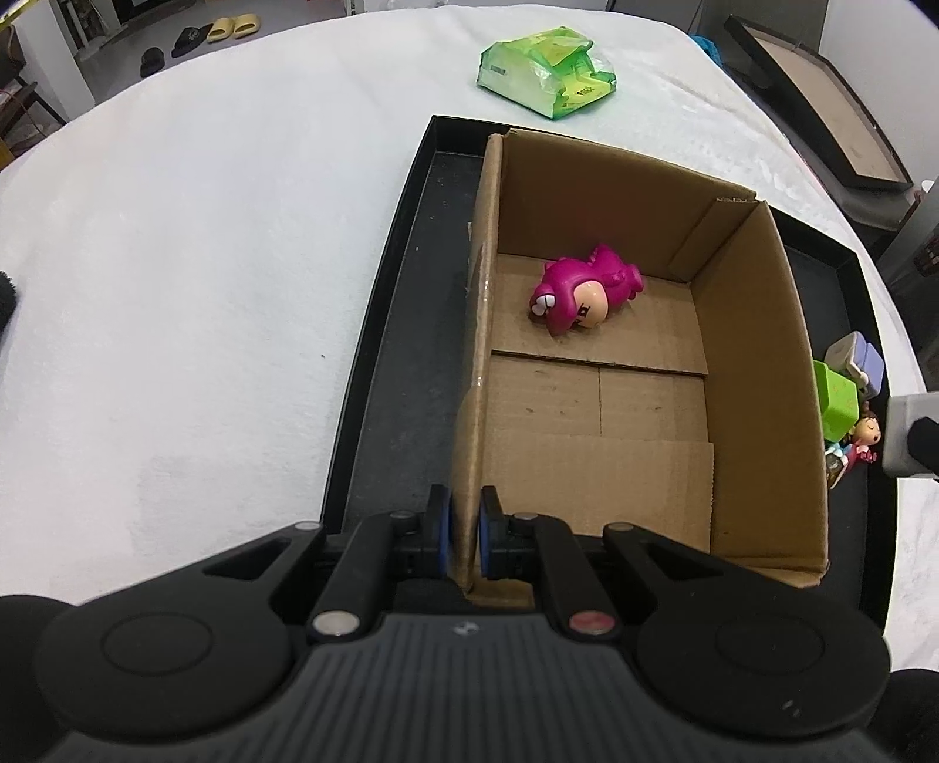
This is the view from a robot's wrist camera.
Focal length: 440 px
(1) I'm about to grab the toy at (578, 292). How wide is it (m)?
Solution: approximately 0.036m
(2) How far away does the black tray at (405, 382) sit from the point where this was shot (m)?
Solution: approximately 0.231m
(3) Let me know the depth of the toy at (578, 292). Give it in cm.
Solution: approximately 21.2cm
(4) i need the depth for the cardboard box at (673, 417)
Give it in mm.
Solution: approximately 220mm
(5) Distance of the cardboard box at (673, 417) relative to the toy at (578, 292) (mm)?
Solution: approximately 86mm
